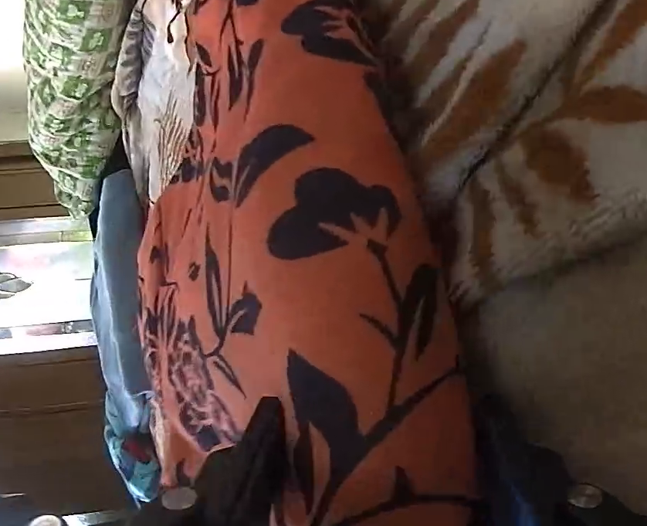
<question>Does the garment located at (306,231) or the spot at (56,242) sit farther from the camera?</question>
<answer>spot at (56,242)</answer>
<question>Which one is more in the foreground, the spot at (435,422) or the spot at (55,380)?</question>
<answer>spot at (435,422)</answer>
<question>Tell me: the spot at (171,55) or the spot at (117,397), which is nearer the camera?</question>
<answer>spot at (171,55)</answer>
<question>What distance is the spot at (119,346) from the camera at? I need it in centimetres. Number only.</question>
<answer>56.0</answer>
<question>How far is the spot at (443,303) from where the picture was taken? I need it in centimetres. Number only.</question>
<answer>11.1</answer>
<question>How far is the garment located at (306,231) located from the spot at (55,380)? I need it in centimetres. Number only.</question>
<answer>119.3</answer>
